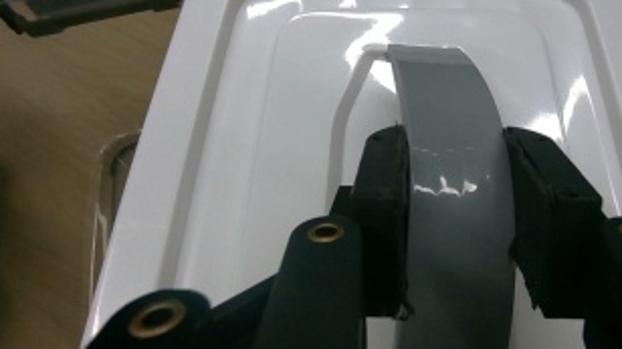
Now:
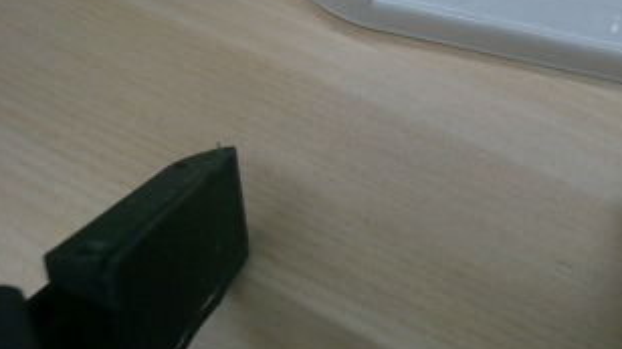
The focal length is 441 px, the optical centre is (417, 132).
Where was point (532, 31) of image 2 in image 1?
out of view
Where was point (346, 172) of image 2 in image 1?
out of view
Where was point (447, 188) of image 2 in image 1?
out of view
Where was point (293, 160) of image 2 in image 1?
out of view
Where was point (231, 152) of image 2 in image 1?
on the gripper
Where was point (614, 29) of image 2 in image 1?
out of view
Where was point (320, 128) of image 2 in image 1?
out of view
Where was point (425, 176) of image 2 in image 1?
out of view
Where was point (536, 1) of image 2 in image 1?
out of view
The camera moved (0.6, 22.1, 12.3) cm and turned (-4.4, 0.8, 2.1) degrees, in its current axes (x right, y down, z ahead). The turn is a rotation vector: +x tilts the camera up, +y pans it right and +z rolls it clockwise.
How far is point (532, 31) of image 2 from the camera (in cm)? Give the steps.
Match in image 1: out of view, so can't triangulate
Depth by eye: about 11.0 cm
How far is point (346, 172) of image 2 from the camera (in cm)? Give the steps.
Match in image 1: out of view, so can't triangulate
Depth by eye: about 10.4 cm
